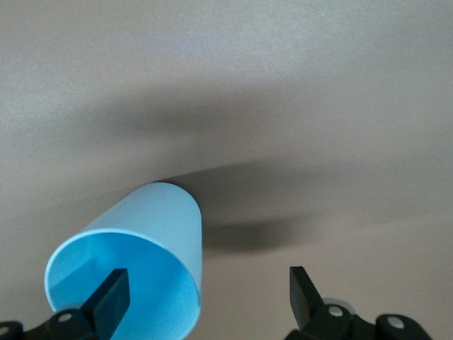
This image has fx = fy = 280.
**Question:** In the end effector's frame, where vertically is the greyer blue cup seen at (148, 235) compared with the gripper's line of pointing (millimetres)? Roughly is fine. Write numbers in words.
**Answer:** Up thirty-four millimetres

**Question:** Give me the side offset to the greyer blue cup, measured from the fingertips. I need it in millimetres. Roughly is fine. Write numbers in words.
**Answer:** Left twenty-six millimetres

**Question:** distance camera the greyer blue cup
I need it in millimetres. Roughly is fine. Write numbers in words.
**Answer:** One hundred twenty-seven millimetres

